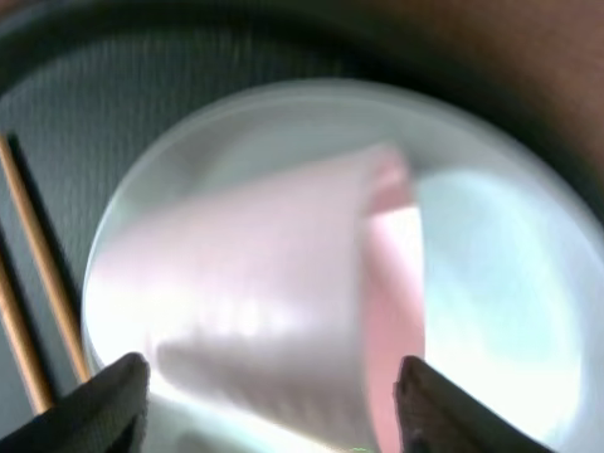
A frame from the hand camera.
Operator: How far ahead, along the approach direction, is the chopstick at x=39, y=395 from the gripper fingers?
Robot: 8.1 cm.
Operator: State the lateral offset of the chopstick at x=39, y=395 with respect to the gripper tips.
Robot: My estimate is 11.9 cm to the left.
